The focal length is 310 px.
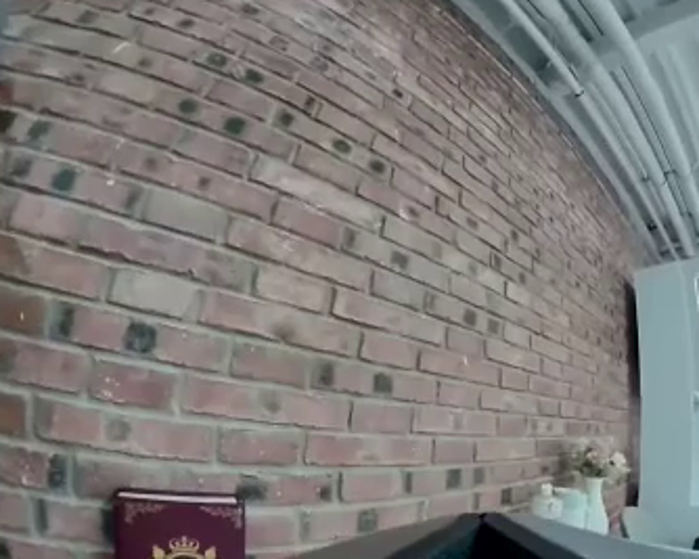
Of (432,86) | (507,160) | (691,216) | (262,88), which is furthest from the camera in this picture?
(691,216)

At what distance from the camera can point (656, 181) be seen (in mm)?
1231

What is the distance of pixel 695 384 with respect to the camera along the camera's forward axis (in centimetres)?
70.0

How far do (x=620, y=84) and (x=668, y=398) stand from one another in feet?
5.047

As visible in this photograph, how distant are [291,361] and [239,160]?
0.324 m

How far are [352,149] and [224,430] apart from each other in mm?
525

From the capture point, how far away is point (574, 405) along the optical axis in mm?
755

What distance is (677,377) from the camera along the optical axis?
0.785m

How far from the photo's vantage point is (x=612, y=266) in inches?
45.22

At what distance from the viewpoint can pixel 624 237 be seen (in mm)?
1361

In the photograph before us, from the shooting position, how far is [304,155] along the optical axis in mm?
584

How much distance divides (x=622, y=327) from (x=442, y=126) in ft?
3.961

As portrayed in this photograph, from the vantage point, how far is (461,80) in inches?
35.03

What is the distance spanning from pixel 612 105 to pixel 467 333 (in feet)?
4.438

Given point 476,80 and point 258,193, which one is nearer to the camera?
point 258,193

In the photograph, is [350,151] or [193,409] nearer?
[193,409]

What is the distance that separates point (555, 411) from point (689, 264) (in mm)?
1067

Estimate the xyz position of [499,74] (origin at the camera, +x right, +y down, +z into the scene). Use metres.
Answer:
(0.485, -0.801, 1.039)

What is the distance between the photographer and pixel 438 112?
793mm

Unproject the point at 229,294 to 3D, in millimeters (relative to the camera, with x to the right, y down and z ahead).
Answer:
(-170, 17, 469)

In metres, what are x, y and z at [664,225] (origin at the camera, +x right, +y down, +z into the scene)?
(2.108, -0.531, 1.516)

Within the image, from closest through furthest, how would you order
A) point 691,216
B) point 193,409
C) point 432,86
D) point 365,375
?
1. point 193,409
2. point 365,375
3. point 432,86
4. point 691,216
